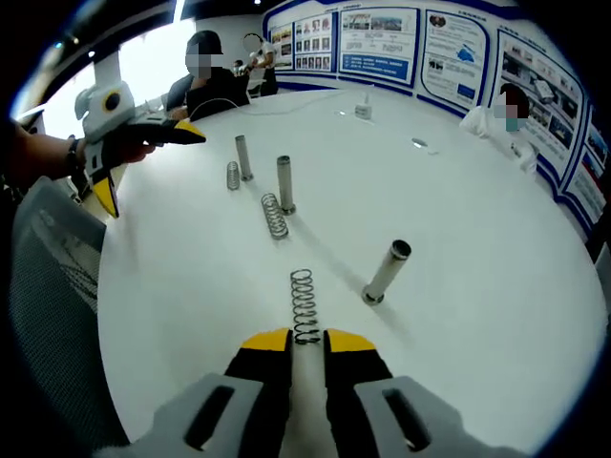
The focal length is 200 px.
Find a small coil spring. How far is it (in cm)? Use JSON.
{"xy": [306, 329], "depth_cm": 12.3}
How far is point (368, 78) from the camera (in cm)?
187.9
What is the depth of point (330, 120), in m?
0.418
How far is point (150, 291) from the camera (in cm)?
13.3
